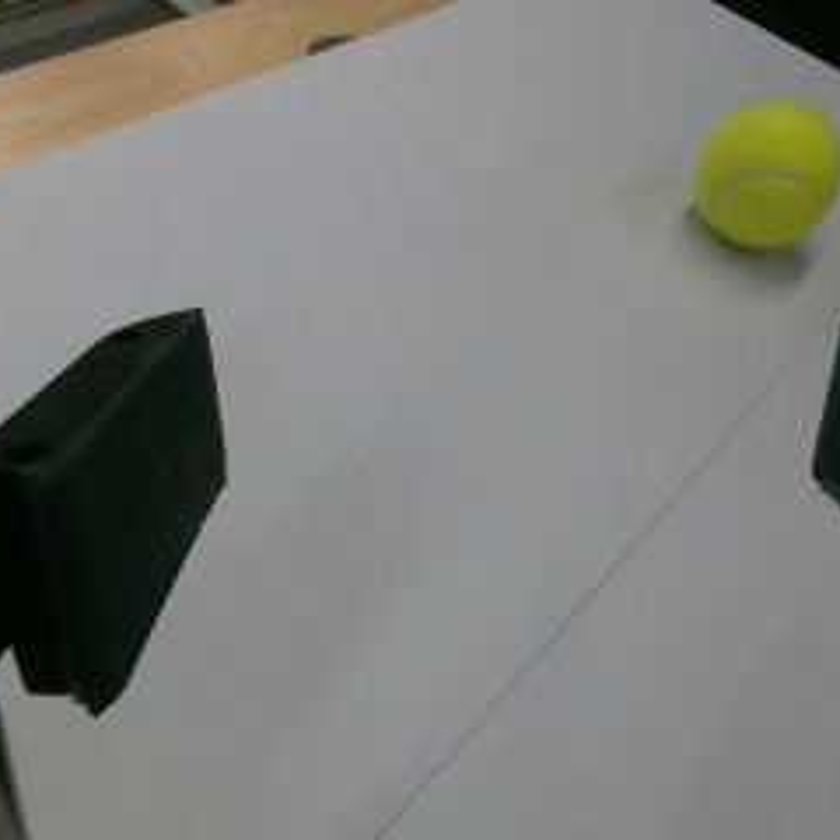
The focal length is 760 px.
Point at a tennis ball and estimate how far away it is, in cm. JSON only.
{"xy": [771, 169], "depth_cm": 33.3}
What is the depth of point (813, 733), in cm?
23.5
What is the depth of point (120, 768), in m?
0.200
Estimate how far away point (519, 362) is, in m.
0.307
